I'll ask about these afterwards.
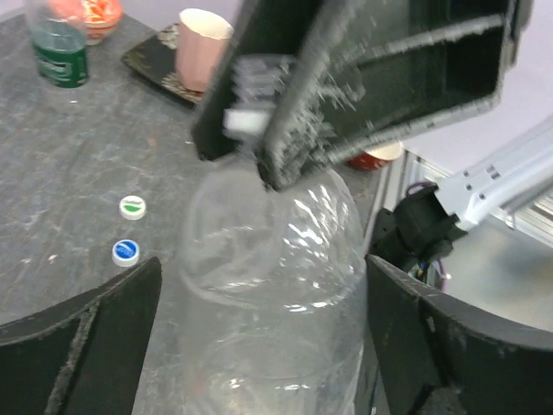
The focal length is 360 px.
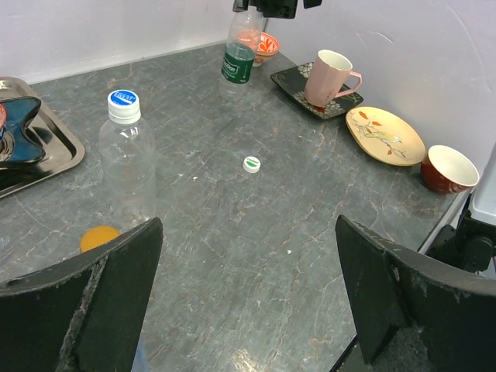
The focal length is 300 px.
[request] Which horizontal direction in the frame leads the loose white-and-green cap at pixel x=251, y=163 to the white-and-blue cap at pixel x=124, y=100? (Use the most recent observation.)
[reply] Left.
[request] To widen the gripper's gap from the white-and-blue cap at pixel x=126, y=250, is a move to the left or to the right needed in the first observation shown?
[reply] Right.
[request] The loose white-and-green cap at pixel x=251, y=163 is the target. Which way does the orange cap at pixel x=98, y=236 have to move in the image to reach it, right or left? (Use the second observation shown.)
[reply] Right.
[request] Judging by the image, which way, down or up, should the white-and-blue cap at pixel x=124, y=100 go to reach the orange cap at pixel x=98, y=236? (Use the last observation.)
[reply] Down.
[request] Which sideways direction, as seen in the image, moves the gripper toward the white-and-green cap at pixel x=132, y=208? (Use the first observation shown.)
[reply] Left.
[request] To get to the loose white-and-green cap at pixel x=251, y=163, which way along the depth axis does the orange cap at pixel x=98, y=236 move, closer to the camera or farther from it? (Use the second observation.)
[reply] Farther.
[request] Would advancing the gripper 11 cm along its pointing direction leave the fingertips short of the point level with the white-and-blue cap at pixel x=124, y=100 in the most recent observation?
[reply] Yes.
